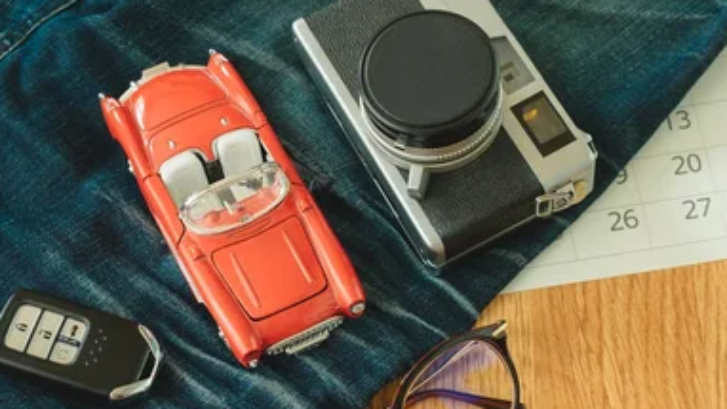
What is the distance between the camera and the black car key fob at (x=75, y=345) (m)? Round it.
It's 0.64 m away.
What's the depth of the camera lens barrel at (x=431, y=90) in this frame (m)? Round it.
About 0.62 m.
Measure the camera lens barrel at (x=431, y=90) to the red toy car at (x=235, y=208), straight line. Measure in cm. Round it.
Looks like 9 cm.
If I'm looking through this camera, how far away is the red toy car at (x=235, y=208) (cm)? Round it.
63 cm from the camera.
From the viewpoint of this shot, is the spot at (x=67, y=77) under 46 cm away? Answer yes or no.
no
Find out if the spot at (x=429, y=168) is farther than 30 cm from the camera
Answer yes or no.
yes
